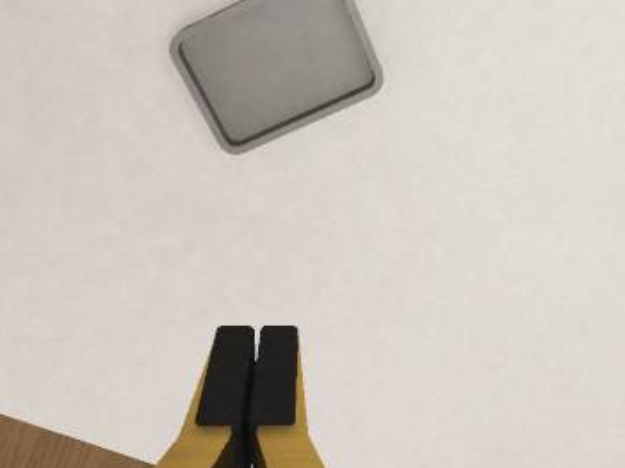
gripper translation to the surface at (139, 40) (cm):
8.5 left, 1.9 up, 26.2 forward
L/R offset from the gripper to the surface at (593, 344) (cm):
20.9 right
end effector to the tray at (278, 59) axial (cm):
26.0
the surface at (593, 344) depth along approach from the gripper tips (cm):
27.0
